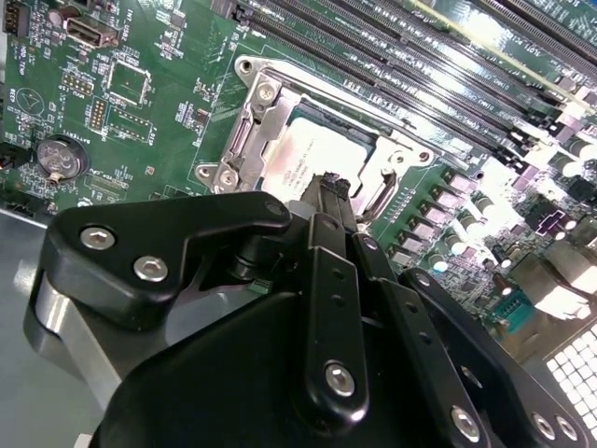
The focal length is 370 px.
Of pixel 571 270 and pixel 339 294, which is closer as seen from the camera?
pixel 339 294

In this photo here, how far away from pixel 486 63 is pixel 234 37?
0.108 meters

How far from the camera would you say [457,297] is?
9.05 inches

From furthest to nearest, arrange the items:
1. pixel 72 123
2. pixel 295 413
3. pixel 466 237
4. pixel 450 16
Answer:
pixel 466 237 > pixel 72 123 > pixel 450 16 > pixel 295 413

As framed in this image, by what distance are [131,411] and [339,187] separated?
0.396 ft

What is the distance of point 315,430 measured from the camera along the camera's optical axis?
0.198ft

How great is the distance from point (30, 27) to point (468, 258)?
242mm

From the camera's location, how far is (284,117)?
164mm

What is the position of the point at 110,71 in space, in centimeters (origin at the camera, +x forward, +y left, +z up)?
(16.2, 8.3, 6.7)

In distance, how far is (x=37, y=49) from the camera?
15.8 cm

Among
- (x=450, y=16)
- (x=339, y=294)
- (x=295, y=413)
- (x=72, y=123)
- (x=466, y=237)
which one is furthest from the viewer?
(x=466, y=237)

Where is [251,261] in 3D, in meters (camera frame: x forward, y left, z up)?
(0.108, 0.014, -0.012)

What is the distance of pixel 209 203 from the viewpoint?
0.327 ft

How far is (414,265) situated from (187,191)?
0.134 metres

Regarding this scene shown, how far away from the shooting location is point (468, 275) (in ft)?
0.724

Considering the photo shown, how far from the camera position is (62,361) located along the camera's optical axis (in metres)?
0.077

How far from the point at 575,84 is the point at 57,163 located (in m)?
0.243

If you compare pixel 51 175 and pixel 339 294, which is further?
pixel 51 175

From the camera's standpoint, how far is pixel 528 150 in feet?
0.542

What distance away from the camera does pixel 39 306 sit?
7.5 centimetres

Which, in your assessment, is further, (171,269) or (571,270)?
(571,270)

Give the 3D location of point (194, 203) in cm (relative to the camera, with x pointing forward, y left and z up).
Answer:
(9.7, 2.7, 0.5)

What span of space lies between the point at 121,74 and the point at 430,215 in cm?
16.2
